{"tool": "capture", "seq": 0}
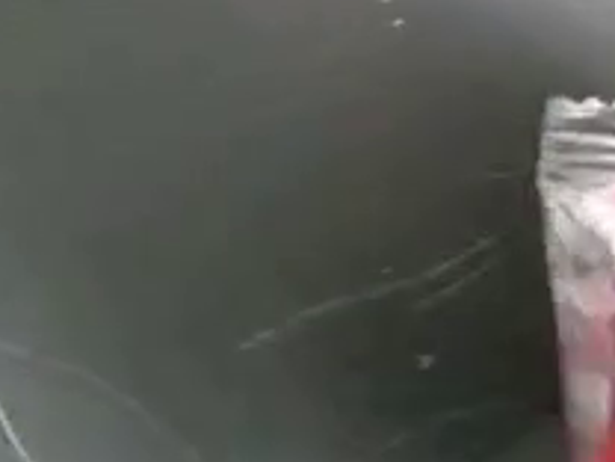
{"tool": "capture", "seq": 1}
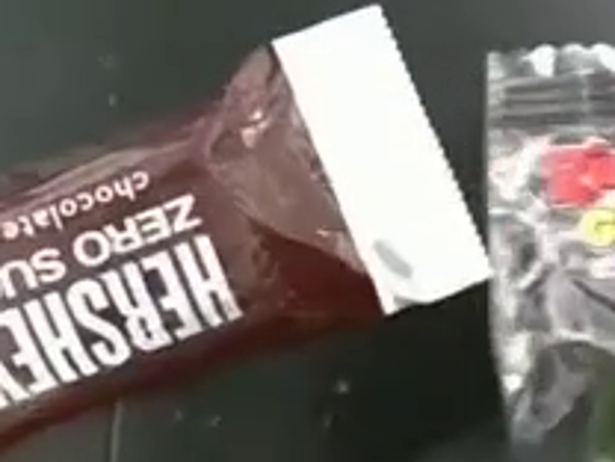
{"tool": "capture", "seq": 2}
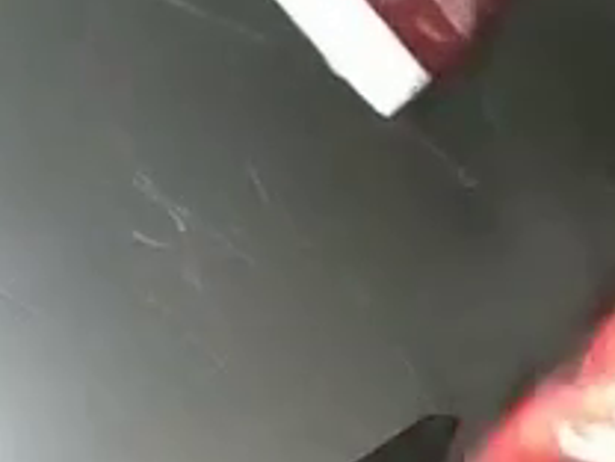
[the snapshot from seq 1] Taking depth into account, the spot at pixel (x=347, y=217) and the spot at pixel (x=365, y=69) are 15 mm apart.
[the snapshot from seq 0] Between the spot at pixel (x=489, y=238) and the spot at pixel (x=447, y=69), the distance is 18 mm.
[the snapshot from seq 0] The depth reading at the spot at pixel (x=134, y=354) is 111 mm.
